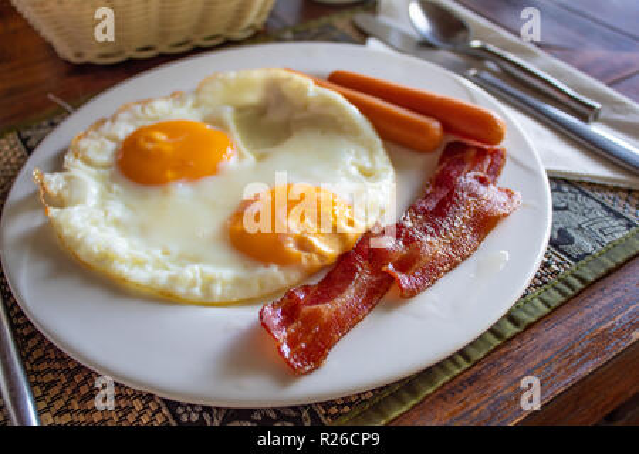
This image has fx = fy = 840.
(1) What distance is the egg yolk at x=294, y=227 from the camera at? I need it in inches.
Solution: 14
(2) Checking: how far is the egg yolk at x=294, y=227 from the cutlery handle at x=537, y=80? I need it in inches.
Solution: 7
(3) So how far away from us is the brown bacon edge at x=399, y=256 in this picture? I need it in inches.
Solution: 14
